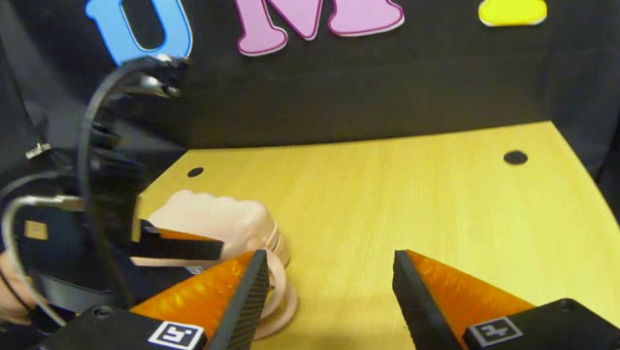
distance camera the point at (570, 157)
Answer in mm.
511 mm
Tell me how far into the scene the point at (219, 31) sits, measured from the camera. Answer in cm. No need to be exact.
60 cm
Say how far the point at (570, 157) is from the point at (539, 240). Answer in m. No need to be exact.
0.27 m
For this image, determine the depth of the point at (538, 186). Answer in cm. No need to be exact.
50 cm
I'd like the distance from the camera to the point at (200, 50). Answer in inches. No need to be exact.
25 in
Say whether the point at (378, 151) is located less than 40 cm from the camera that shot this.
no
